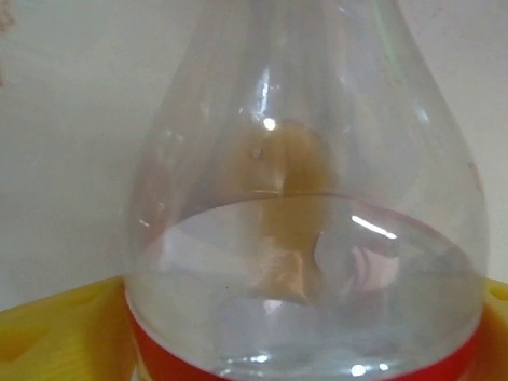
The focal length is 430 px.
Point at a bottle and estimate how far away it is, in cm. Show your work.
Pixel: (317, 132)
Endpoints: (148, 140), (463, 140)
Size in the image = 463 - 148 = 315 px
Real size: about 7.8 cm
Depth = focal length * real size / size in the image = 430 * 7.8 / 315 = 10.6 cm
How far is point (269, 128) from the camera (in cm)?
10.3
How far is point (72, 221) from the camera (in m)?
0.109
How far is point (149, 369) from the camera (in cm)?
6.6
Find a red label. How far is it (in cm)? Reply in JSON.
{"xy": [166, 377], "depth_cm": 6.4}
